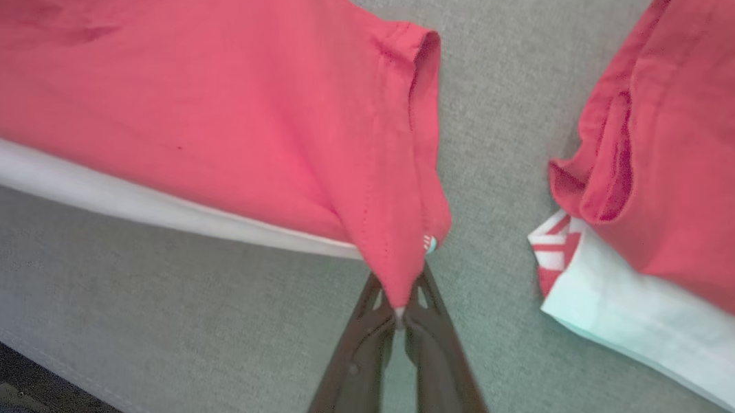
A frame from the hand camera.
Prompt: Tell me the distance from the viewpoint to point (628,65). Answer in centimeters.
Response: 14.6 centimeters.

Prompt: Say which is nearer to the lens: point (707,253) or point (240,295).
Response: Point (707,253).

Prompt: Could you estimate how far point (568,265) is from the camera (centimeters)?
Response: 13.1 centimeters.

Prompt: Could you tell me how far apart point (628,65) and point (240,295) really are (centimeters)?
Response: 20.9 centimeters.

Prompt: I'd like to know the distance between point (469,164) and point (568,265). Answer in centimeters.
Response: 6.4 centimeters.

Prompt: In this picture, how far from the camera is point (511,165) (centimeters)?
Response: 16.1 centimeters.

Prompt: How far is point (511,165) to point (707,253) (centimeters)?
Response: 8.6 centimeters.

